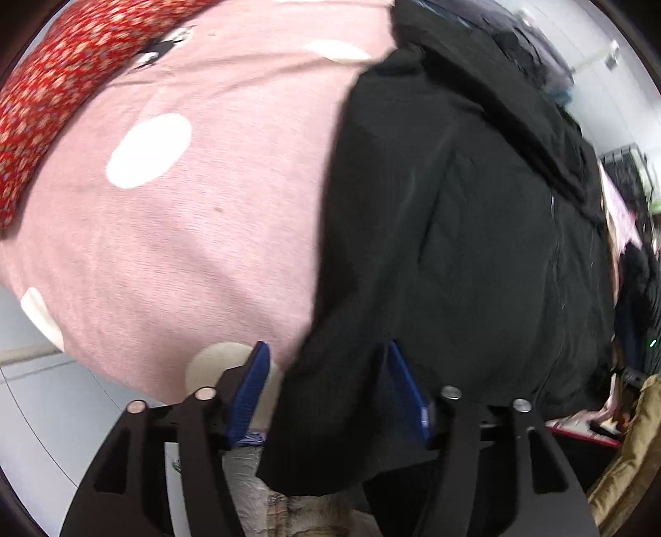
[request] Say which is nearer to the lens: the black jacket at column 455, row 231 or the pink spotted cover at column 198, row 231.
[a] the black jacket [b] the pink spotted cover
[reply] b
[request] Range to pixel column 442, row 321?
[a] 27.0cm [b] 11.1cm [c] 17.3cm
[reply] c
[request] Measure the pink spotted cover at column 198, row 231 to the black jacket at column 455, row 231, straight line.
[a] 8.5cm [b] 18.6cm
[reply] b
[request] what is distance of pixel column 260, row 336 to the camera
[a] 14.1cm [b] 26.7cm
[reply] a
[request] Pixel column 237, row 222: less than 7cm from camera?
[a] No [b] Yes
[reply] a
